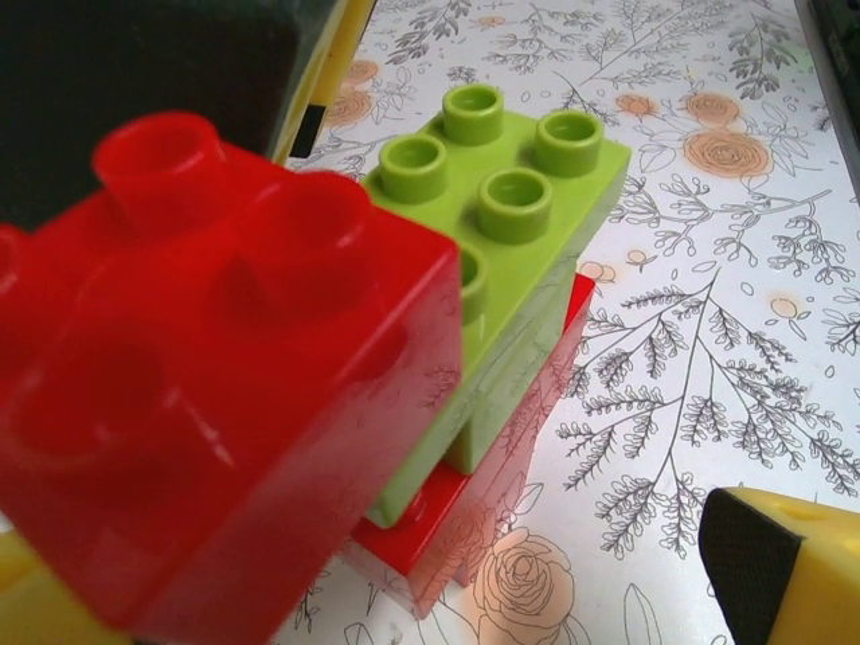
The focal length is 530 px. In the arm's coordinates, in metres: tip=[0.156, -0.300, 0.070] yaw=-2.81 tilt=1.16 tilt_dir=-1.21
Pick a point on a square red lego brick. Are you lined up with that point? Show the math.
Square red lego brick: at (234, 356)
Going straight down, the gripper lands at: (444, 514)
Gap right in the picture ≈ -0.012 m
Gap up in the picture ≈ -0.012 m (measured in the arm's xy plane; from this camera angle, the point appears above the landing spot)
Picture right, in the arm's axes = (cos(yaw), sin(yaw)) = (cos(-2.81), sin(-2.81)) = (-0.946, -0.326)
Picture up, in the arm's axes = (-sin(yaw), cos(yaw)) = (0.326, -0.946)
Move = gap right × picture right + gap up × picture up = -0.012 × (-0.946, -0.326) + (-0.012) × (0.326, -0.946) = (0.007, 0.015) m
New position = tip + move = (0.156, -0.300) + (0.007, 0.015) = (0.163, -0.285) m
Length of the move = √(0.007² + 0.015²) = 0.017 m
Lined up (within 0.02 m)? 0.017 < 0.02, so yes
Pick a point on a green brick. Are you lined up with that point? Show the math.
Green brick: at (518, 187)
Going straight down, the gripper lands at: (444, 514)
Gap right in the picture ≈ 0.014 m
Gap up in the picture ≈ 0.024 m
Picture right, in the arm's axes = (cos(yaw), sin(yaw)) = (cos(-2.81), sin(-2.81)) = (-0.946, -0.326)
Picture up, in the arm's axes = (-sin(yaw), cos(yaw)) = (0.326, -0.946)
Move = gap right × picture right + gap up × picture up = 0.014 × (-0.946, -0.326) + 0.024 × (0.326, -0.946) = (-0.005, -0.027) m
New position = tip + move = (0.156, -0.300) + (-0.005, -0.027) = (0.151, -0.327) m
Length of the move = √((-0.005)² + (-0.027)²) = 0.027 m
Lined up (within 0.02 m)? 0.027 ≥ 0.02, so no
